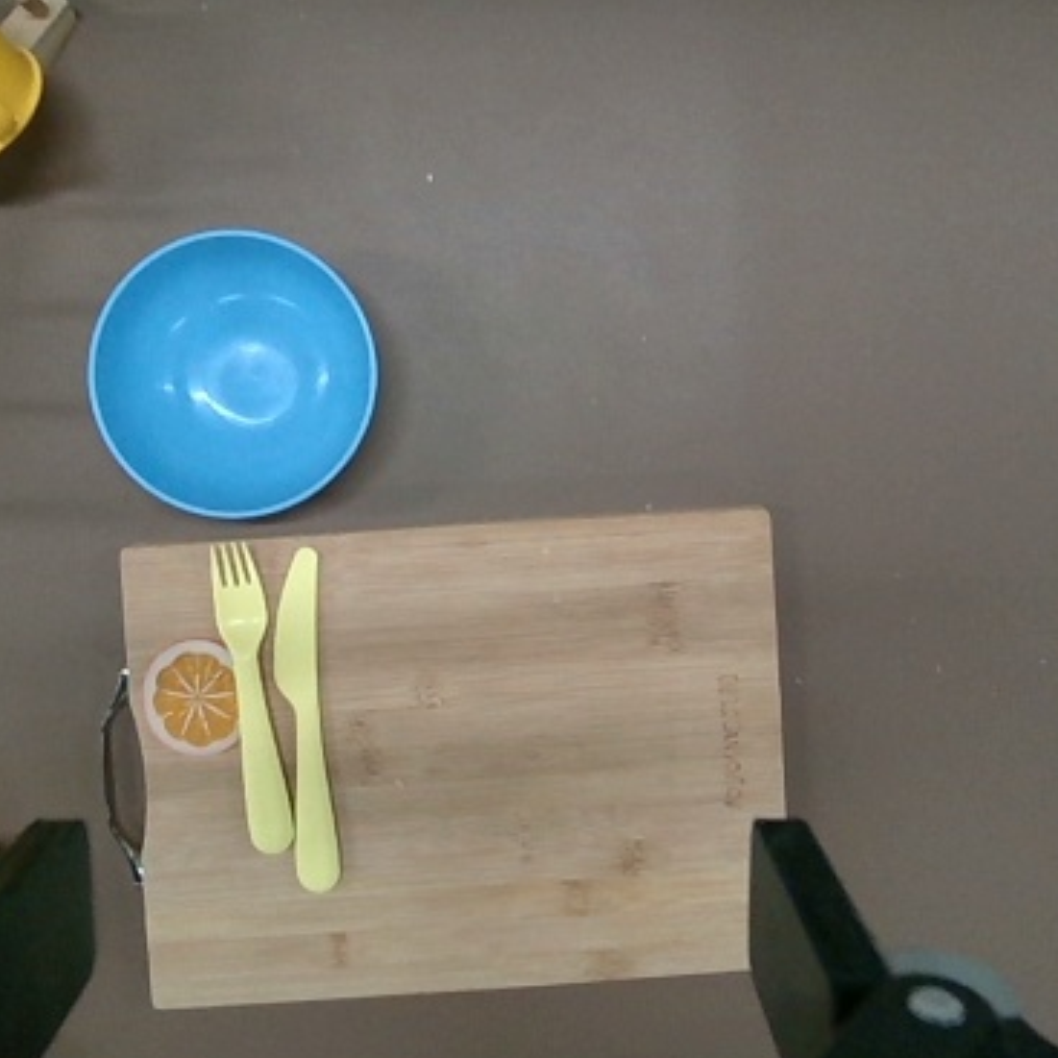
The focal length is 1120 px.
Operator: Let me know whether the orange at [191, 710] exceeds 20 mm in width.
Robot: yes
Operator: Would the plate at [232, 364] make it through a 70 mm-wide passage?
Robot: no
